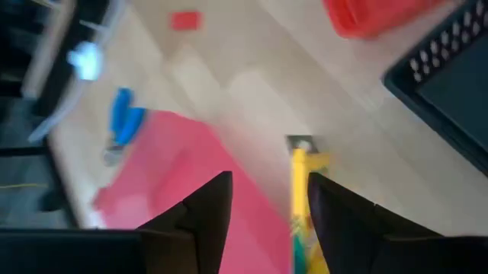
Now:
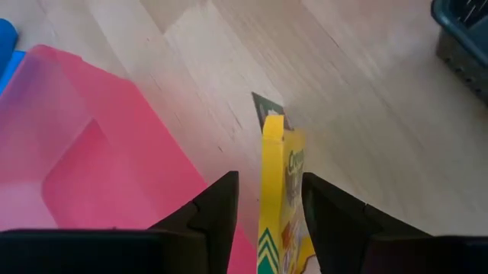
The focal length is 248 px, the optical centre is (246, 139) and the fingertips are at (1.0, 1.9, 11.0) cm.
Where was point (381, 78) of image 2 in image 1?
[378, 113]
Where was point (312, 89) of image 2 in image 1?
[330, 123]
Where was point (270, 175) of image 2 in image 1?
[297, 183]
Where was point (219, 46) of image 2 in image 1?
[262, 97]
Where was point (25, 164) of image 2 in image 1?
[138, 183]
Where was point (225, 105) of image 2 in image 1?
[270, 138]
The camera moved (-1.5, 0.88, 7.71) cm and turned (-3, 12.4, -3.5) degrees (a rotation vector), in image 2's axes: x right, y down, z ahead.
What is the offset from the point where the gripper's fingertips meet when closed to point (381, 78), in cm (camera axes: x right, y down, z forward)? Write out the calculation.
Same point in image 1: (378, 113)
Lens distortion: small
Corrected for the turn = (378, 113) rotated by (3, -12.4, 3.5) degrees = (317, 108)
Parallax in x = 317 - 381 = -64 px
Pixels from centre = 317 - 246 = 71 px
Depth = (focal length * move right - pixels from centre * move ahead) / parallax = (248 * (-1.5) - 71 * 7.71) / (-64) = (-372 - 547.41) / (-64) = -919.41 / (-64) = 14.4 cm
Right of the camera: about 8.0 cm
Down from the camera: about -3.6 cm
From the fingertips = (right, down, depth) - fingertips = (8.0, -3.6, 14.4) - (1.0, 1.9, 11.0) = (7.0, -5.5, 3.4) cm
If I closed now, would that point be between the fingertips? no
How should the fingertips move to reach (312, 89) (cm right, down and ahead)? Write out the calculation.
Same point in image 1: (330, 123)
Lens distortion: small
Corrected for the turn = (330, 123) rotated by (3, -12.4, 3.5) degrees = (275, 114)
Parallax in x = 275 - 312 = -37 px
Pixels from centre = 275 - 246 = 29 px
Depth = (focal length * move right - pixels from centre * move ahead) / parallax = (248 * (-1.5) - 29 * 7.71) / (-37) = (-372 - 223.59) / (-37) = -595.59 / (-37) = 16.1 cm
Right of the camera = (x - centre x) * depth / focal length = (312 - 246) * 16.1 / 248 = 4.3 cm
Down from the camera = (y - centre y) * depth / focal length = (89 - 139) * 16.1 / 248 = -3.2 cm
From the fingertips = (right, down, depth) - fingertips = (4.3, -3.2, 16.1) - (1.0, 1.9, 11.0) = (3.3, -5.1, 5.1) cm
If I closed now, would that point be between the fingertips? no
